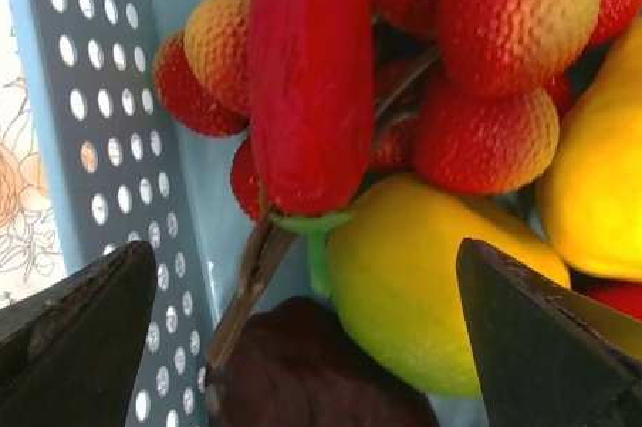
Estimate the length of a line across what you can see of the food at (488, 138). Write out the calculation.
Physical size ≈ 3.7 cm
Opposite edges: (416, 129), (555, 148)
Apparent size = √((555 − 416)² + (148 − 129)²) = 140 px
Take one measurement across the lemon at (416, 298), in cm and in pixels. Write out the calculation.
Physical size ≈ 5.6 cm
Opposite edges: (371, 355), (493, 204)
Apparent size = √((493 − 371)² + (355 − 204)²) = 194 px
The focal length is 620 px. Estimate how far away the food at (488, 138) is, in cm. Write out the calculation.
Distance from the camera = focal length × physical size ÷ apparent size = 620 × 3.7 ÷ 140 = 16.4 cm
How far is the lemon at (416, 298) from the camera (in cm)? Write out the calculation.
Distance from the camera = focal length × physical size ÷ apparent size = 620 × 5.6 ÷ 194 = 17.9 cm
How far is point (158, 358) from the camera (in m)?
0.193
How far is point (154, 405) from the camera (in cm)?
18.5
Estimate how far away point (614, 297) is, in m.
0.187
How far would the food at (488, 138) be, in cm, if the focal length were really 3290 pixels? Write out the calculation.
Distance from the camera = focal length × physical size ÷ apparent size = 3290 × 3.7 ÷ 140 = 87.0 cm
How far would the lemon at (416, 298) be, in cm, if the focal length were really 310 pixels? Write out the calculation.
Distance from the camera = focal length × physical size ÷ apparent size = 310 × 5.6 ÷ 194 = 8.9 cm
